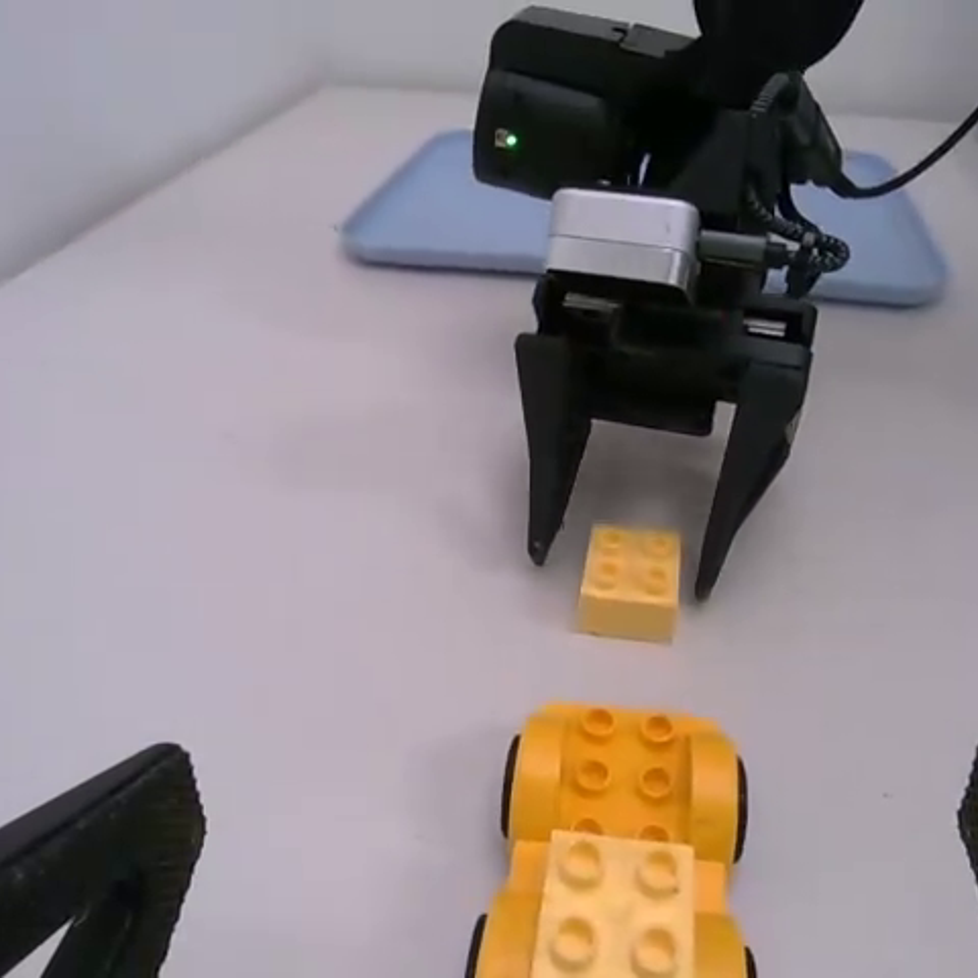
- Planning a pinch grasp on the light yellow block located at [632, 565]: how wide is it, in centimeters? Number only.
= 3.1
- Which one is more in the foreground, the yellow car or the light yellow block located at [632, 565]?
= yellow car
